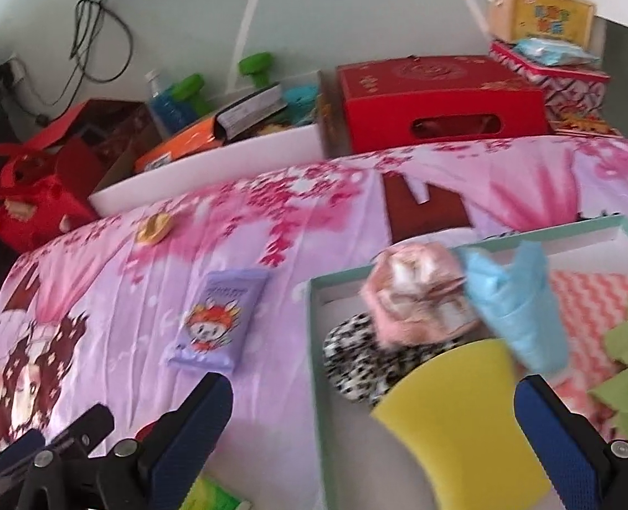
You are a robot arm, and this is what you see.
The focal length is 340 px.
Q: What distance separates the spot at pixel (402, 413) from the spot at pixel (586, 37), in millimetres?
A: 801 millimetres
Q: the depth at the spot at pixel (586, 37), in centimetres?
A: 43.3 centimetres
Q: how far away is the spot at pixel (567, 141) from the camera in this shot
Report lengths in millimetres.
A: 358 millimetres
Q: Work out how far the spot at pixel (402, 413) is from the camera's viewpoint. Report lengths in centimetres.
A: 14.6 centimetres
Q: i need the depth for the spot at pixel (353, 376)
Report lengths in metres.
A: 0.186 metres
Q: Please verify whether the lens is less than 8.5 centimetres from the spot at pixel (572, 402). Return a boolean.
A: false
